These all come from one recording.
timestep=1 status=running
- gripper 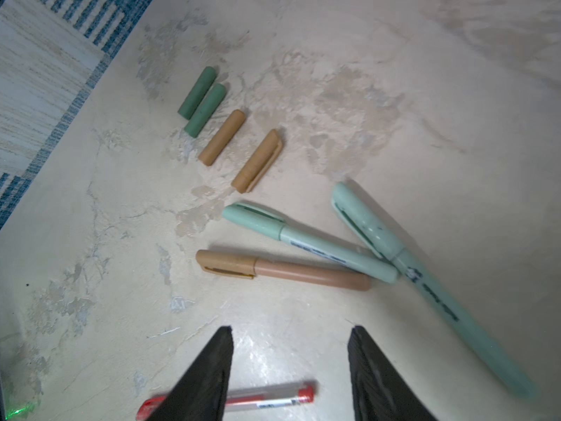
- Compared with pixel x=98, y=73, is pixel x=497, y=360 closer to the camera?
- yes
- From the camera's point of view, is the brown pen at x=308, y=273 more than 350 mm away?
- no
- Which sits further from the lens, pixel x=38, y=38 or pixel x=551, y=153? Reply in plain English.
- Ranking pixel x=551, y=153 and pixel x=38, y=38 by depth, the farther comes out as pixel x=38, y=38.
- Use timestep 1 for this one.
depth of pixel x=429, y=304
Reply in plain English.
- Along the camera's viewing axis, pixel x=429, y=304 is 135 mm out.
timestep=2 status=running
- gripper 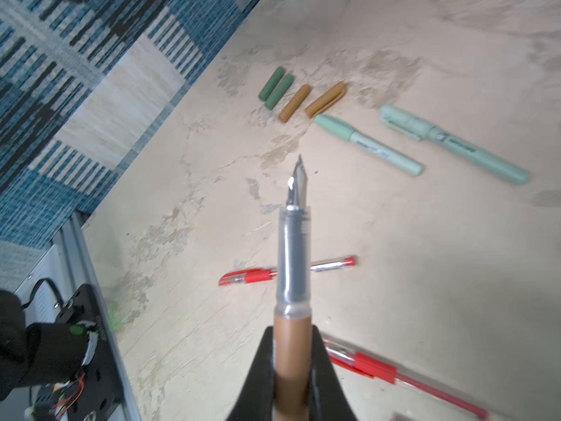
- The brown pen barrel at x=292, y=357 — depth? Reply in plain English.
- In camera coordinates, the brown pen barrel at x=292, y=357 has a depth of 68 mm.
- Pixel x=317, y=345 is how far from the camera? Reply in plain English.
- The depth at pixel x=317, y=345 is 80 mm.
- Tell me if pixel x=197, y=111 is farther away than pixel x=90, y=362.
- yes
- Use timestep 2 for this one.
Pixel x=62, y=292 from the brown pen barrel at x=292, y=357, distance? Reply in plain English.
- Taking depth into account, pixel x=62, y=292 and the brown pen barrel at x=292, y=357 are 530 mm apart.
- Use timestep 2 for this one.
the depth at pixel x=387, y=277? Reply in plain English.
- As far as I can tell, pixel x=387, y=277 is 196 mm from the camera.
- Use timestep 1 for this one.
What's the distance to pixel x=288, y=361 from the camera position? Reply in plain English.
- From the lens, pixel x=288, y=361 is about 162 mm away.
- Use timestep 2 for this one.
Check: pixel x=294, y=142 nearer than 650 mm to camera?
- yes
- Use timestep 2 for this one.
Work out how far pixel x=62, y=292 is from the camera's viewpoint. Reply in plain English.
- Pixel x=62, y=292 appears at a camera distance of 427 mm.
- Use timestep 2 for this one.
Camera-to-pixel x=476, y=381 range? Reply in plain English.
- Seen from the camera, pixel x=476, y=381 lies at a depth of 149 mm.
